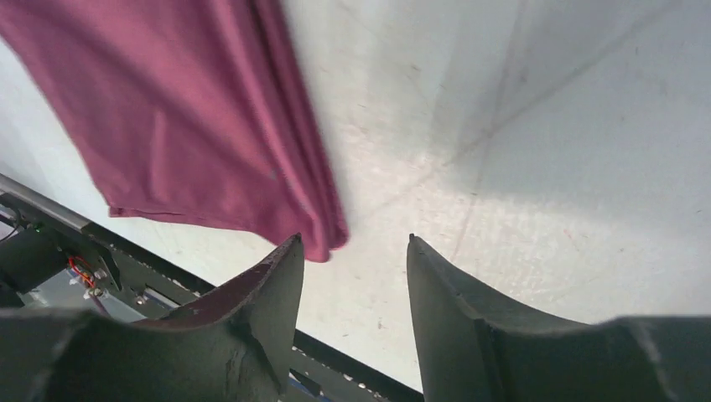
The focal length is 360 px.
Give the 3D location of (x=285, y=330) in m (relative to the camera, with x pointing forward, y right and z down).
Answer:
(0.110, -0.022, 0.040)

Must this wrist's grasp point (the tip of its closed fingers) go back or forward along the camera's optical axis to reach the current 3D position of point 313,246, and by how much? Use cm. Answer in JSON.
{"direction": "forward", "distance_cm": 5.9}

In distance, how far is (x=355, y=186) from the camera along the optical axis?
18.6 centimetres

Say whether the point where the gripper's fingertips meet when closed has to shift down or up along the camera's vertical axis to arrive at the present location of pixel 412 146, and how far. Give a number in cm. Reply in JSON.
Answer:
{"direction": "up", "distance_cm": 4.1}

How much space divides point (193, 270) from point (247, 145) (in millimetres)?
181

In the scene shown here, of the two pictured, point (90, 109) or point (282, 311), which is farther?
point (90, 109)

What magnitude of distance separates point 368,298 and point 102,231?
0.328 m

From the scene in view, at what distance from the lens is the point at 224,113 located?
0.654ft

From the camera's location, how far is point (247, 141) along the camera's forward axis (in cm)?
20.2

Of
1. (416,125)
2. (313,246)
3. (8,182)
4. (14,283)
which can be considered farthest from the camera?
(8,182)

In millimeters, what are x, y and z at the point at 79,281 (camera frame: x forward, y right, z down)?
(512, -400, 115)

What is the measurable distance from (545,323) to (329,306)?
0.207m

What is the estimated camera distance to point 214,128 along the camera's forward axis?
21.0 cm

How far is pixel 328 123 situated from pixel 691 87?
13.1 cm

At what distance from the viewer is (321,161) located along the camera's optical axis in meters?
0.184

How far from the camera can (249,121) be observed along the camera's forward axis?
193 millimetres

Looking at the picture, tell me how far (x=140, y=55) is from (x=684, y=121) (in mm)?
251

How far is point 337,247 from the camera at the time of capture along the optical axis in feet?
0.695

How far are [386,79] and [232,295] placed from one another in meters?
0.104

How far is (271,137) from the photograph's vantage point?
0.594ft

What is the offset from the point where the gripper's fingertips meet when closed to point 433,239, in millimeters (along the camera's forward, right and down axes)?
(32, 39, 2)

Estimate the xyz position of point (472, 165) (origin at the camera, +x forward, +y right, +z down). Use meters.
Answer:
(0.151, 0.048, -0.015)

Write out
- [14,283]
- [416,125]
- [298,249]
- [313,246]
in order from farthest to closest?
[14,283]
[313,246]
[416,125]
[298,249]

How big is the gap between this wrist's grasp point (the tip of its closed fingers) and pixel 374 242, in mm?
53

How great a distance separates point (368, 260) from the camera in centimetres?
21.3
